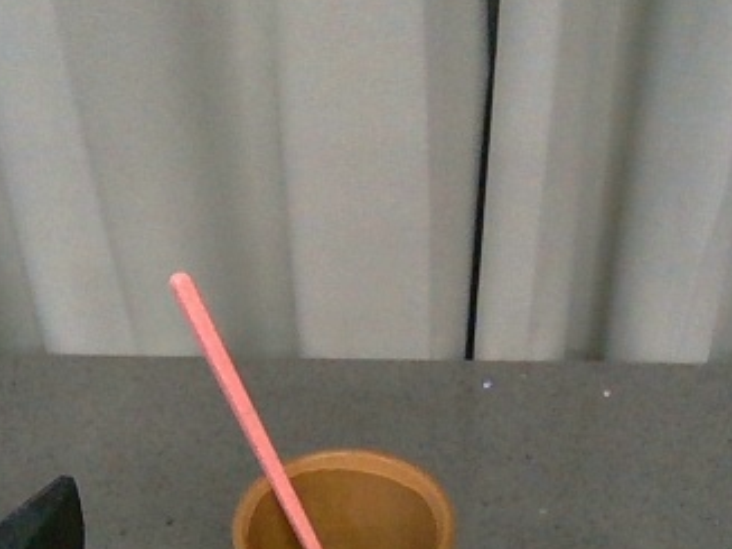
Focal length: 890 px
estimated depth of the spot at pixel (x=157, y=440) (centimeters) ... 56
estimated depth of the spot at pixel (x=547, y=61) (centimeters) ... 53
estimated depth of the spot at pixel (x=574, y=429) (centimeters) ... 57
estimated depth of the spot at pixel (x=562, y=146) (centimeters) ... 56
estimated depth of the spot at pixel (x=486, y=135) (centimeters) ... 59
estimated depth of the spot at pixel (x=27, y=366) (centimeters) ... 64
